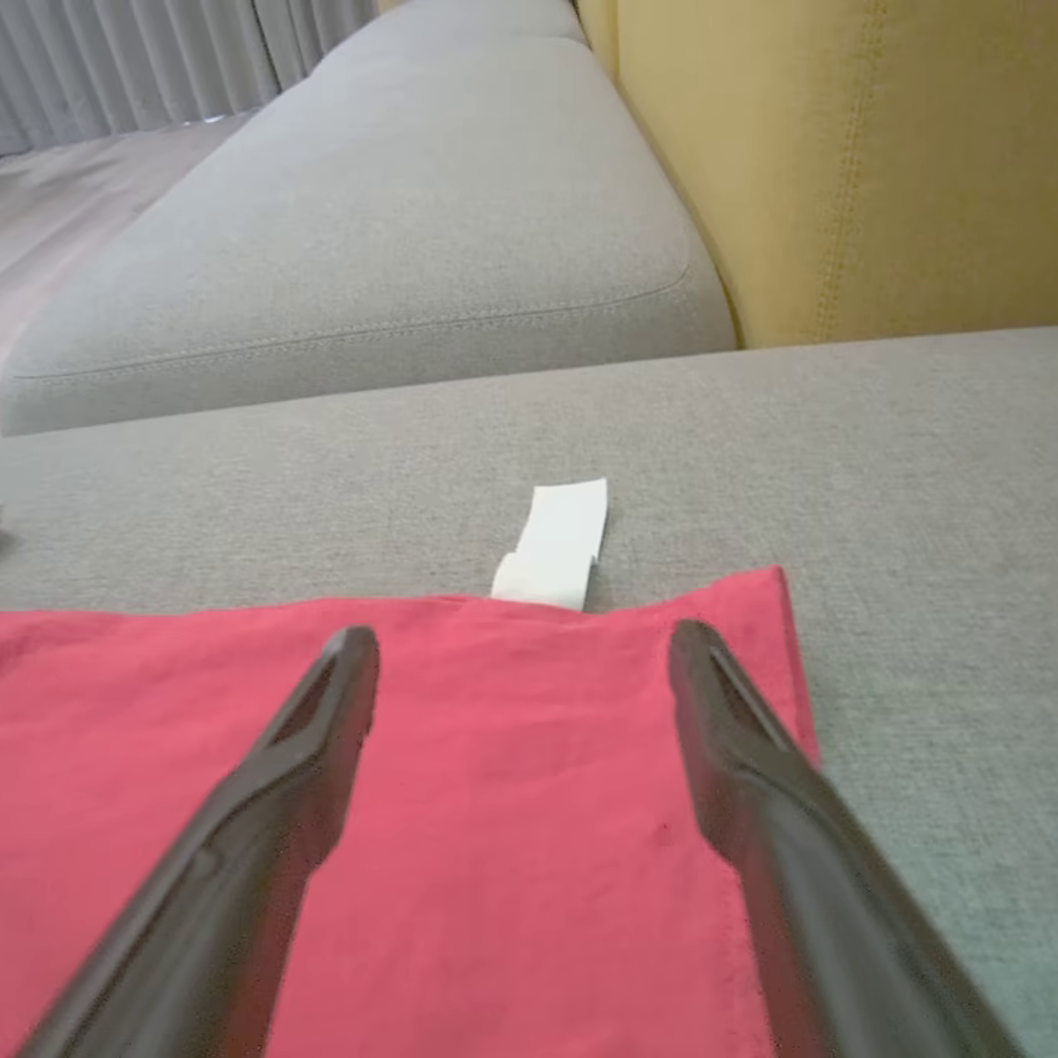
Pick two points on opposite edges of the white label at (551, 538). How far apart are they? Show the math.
Actual size ≈ 2.6 cm
Endpoints: (522, 530), (598, 552)
Apparent size = √((598 − 522)² + (552 − 530)²) = 79 px
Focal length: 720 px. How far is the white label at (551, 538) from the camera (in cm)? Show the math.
Distance = focal length × actual size / apparent size = 720 × 2.6 / 79 = 23.7 cm
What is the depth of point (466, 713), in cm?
17.8
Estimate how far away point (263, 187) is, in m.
0.664
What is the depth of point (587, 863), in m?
0.149
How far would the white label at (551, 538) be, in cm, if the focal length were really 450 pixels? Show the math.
Distance = focal length × actual size / apparent size = 450 × 2.6 / 79 = 14.8 cm
